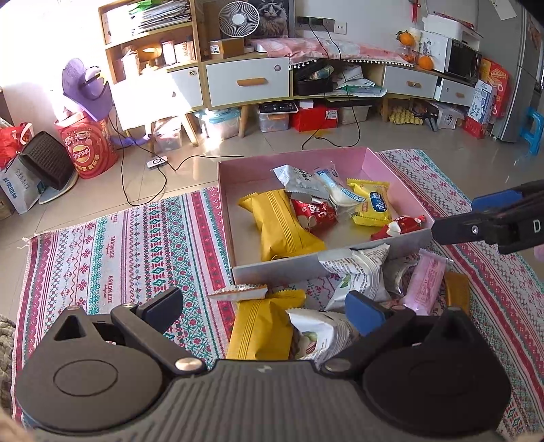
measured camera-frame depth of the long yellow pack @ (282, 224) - 27.0 cm
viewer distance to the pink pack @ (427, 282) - 23.1 cm
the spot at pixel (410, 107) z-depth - 141.6 cm
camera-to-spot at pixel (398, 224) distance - 27.3 cm
